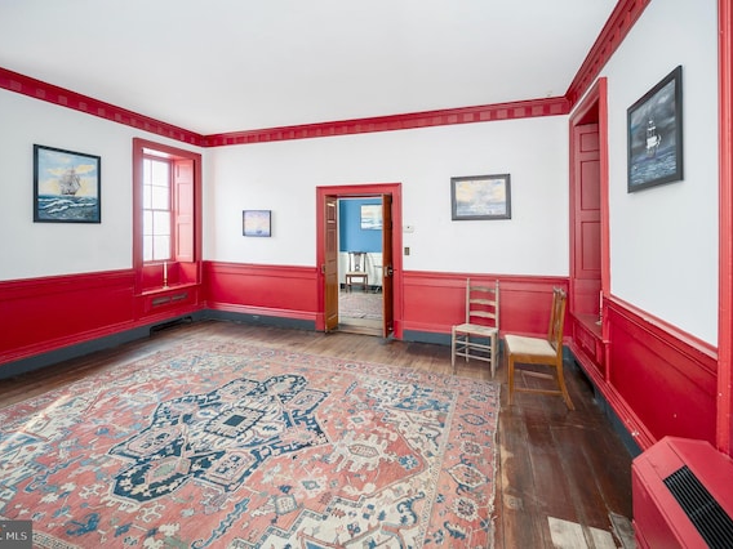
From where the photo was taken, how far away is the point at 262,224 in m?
6.57

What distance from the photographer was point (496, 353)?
14.9 ft

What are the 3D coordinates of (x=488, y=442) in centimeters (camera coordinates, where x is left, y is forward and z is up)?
(-92, 288, -128)

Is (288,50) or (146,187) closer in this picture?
(288,50)

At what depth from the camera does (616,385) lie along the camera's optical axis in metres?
3.15

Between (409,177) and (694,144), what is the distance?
152 inches

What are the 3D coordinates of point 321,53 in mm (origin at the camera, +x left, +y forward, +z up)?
(445, 3701, 2188)

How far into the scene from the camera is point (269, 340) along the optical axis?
5.64 m

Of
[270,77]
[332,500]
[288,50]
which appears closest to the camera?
[332,500]

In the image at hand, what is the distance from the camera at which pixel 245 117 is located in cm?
575

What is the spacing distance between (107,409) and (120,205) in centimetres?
328

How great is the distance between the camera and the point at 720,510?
1.30m

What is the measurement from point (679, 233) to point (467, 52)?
2602 mm

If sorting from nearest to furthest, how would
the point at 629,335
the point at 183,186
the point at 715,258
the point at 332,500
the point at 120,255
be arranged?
the point at 715,258 → the point at 332,500 → the point at 629,335 → the point at 120,255 → the point at 183,186

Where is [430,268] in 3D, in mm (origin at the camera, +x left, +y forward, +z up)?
(-940, 5608, 87)

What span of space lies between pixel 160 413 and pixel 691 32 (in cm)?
450

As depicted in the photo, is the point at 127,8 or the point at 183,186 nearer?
the point at 127,8

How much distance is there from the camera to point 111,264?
5314mm

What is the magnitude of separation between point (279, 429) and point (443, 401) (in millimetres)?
1544

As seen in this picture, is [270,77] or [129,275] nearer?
[270,77]

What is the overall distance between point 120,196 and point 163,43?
9.03 ft

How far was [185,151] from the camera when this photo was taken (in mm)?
6423

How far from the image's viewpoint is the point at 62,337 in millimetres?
4683
